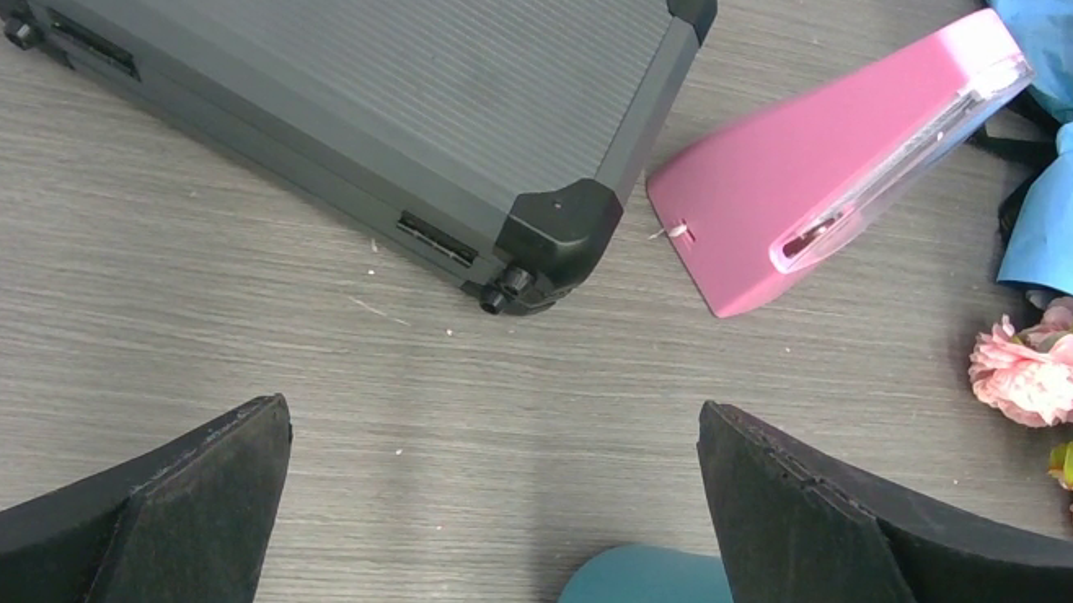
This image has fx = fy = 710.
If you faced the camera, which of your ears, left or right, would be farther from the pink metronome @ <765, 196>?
right

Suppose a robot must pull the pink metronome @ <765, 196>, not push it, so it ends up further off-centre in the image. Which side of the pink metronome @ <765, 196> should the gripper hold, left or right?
right

